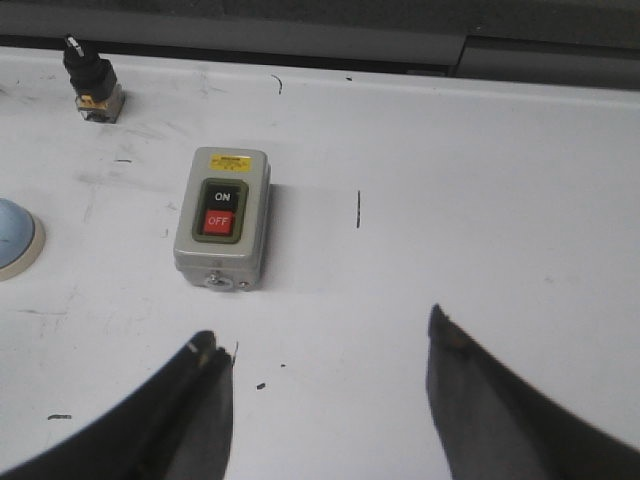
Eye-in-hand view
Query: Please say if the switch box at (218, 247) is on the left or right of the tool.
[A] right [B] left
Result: B
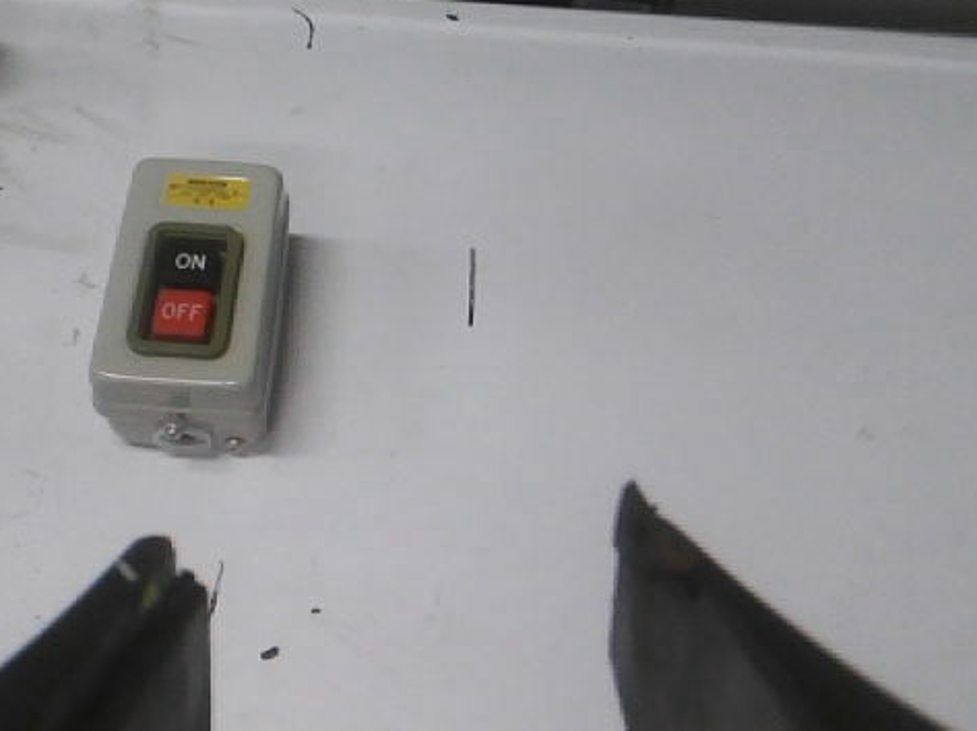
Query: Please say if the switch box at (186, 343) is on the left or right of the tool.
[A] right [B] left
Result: B
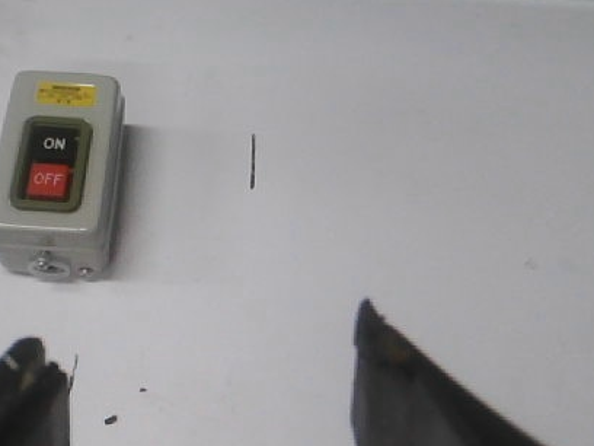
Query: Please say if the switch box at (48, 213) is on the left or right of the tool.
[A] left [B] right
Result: A
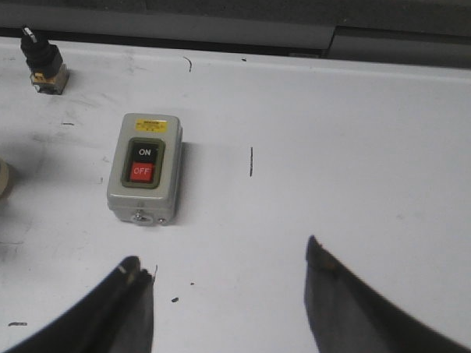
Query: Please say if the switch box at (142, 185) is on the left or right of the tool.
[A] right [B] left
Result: B
